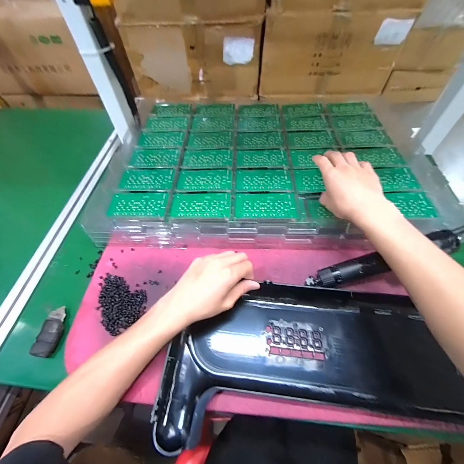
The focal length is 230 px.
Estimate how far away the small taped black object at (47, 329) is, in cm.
36.8
